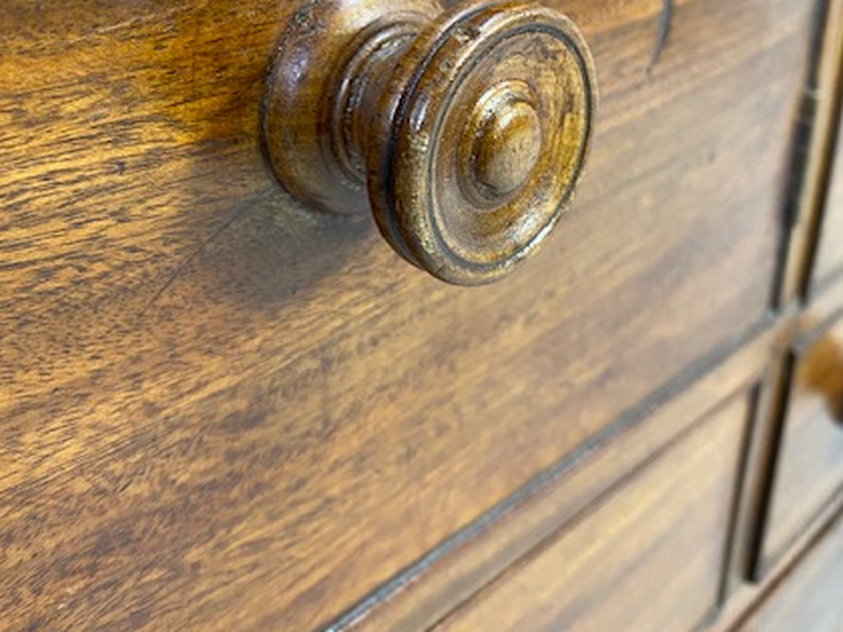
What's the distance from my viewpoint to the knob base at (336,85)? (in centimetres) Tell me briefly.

About 32.0 cm.

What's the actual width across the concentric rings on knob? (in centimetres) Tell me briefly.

About 5.0 cm across.

